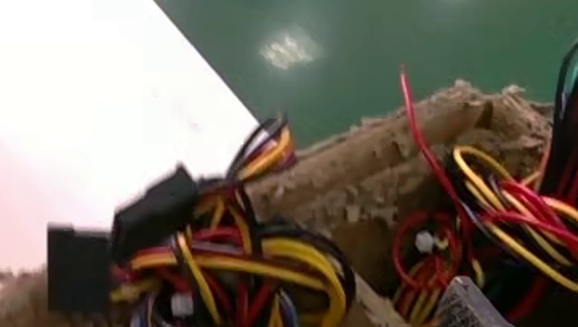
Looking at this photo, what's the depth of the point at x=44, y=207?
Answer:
The depth is 0.564m.
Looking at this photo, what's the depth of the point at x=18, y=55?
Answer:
The depth is 0.706m.
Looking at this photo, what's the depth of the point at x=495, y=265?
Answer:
The depth is 0.232m.
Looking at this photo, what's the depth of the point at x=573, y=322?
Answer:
The depth is 0.223m.
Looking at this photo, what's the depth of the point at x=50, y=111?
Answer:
The depth is 0.649m.
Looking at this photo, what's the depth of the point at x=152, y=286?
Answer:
The depth is 0.194m.
